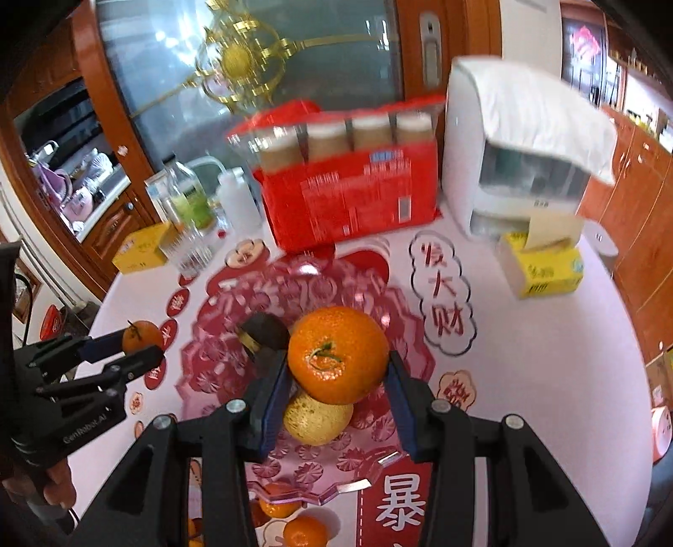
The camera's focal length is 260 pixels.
Input: In this picture, how far from the camera is the point at (438, 432) in inches? Roughly is fine. Leave out the unit.
Output: 3
Input: 20 inches: is the point at (364, 403) farther than that from the camera?
Output: no
Input: Is the point at (467, 428) located more distant from the camera compared to the point at (388, 126)?
Output: no
Input: Quick one: the point at (315, 407) nearer the lens than the point at (358, 239)?
Output: yes
Input: Can you measure the point at (438, 432) to the point at (358, 239) in inches? Roughly is fine. Leave out the unit.
Output: 15
Input: how far apart the point at (388, 126) and the point at (364, 403)
Measure in inches. Roughly is fine. Leave out the unit.
Output: 14
